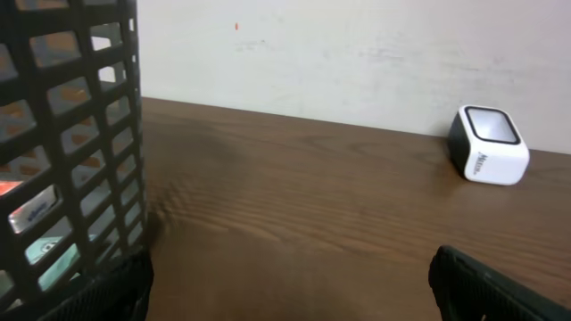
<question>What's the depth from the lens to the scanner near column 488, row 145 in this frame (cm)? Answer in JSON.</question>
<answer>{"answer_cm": 43.5}</answer>
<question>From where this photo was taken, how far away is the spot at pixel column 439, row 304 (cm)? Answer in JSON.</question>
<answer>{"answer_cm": 9.2}</answer>
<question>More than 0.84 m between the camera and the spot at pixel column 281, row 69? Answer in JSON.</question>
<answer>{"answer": false}</answer>
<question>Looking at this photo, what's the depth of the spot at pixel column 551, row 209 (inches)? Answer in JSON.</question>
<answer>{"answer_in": 16.2}</answer>
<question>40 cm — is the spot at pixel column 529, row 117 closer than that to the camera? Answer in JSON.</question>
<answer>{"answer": false}</answer>
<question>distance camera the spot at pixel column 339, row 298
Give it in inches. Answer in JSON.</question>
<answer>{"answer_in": 10.6}</answer>
